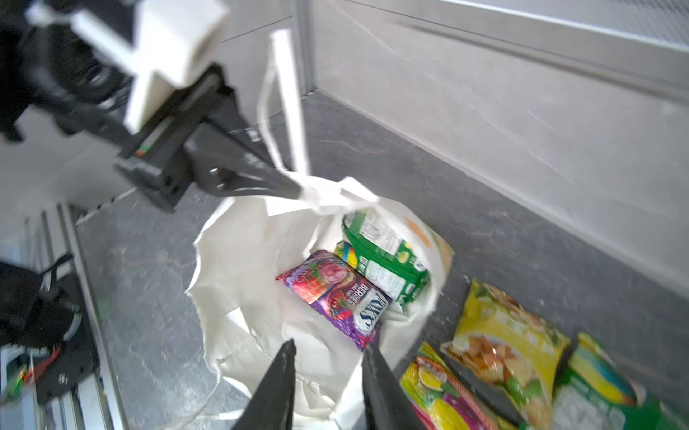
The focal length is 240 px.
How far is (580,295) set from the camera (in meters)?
0.380

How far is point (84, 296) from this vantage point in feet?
1.372

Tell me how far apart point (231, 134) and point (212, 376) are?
1.089 ft

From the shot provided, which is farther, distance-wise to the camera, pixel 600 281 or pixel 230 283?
pixel 600 281

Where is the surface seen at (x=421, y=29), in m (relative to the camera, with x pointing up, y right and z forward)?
(0.353, 0.187, 0.489)

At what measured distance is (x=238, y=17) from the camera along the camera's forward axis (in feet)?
1.969

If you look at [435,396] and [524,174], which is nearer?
[435,396]

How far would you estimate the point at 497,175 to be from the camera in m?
0.521

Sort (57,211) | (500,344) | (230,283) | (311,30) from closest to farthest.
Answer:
1. (230,283)
2. (500,344)
3. (57,211)
4. (311,30)

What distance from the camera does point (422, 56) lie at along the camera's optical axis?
0.514m

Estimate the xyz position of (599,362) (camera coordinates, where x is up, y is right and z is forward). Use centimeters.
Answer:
(-17.6, 34.7, 30.9)

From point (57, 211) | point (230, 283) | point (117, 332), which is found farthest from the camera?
point (57, 211)

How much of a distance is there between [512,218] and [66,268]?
84.9cm

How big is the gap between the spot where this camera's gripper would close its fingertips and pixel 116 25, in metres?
0.151

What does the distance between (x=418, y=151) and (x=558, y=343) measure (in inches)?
16.38

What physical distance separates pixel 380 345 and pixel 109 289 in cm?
46.9

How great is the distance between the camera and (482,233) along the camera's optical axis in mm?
450

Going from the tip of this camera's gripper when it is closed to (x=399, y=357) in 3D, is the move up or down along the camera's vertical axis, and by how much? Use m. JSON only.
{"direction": "down", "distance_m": 0.118}

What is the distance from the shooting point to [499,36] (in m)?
0.402

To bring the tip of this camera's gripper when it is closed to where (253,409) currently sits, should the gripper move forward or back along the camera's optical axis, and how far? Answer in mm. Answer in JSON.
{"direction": "back", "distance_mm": 33}

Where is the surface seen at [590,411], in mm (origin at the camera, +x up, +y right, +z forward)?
(-214, 304, 279)

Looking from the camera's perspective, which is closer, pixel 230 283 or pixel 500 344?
pixel 230 283

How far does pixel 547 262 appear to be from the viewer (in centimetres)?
41.2

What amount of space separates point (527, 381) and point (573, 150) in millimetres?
360

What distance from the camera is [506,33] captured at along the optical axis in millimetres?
395

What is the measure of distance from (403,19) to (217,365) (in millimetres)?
642

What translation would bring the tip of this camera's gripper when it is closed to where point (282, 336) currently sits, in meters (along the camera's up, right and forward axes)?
(-0.090, -0.057, 0.202)
